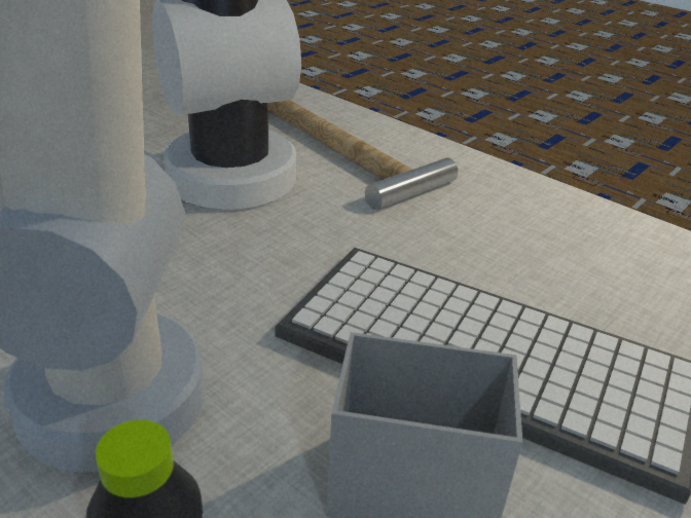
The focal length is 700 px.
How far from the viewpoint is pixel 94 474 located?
0.432m

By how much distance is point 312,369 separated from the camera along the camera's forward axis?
51.7cm

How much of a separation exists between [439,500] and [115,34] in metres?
0.293

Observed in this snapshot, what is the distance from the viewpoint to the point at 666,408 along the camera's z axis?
0.477 m

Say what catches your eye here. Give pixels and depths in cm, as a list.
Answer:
- hammer [370,158]: 76.3 cm
- bin [419,453]: 37.1 cm
- keyboard [560,366]: 50.8 cm

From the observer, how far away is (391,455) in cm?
37.6

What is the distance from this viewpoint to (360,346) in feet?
1.381

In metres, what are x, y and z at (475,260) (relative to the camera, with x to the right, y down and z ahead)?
(0.120, 0.002, 0.645)

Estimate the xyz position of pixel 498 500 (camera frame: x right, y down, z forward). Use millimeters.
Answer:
(84, 132, 382)

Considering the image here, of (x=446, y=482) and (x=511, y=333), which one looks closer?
(x=446, y=482)

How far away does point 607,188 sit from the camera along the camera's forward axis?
2.343 meters

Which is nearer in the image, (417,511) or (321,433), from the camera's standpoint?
(417,511)

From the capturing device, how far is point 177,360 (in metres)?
0.468

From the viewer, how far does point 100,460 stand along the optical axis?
28.2 cm

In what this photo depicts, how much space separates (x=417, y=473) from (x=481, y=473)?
3.4cm

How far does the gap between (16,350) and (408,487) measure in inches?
9.08

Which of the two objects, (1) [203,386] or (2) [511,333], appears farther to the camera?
(2) [511,333]

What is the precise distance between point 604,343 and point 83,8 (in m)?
0.422
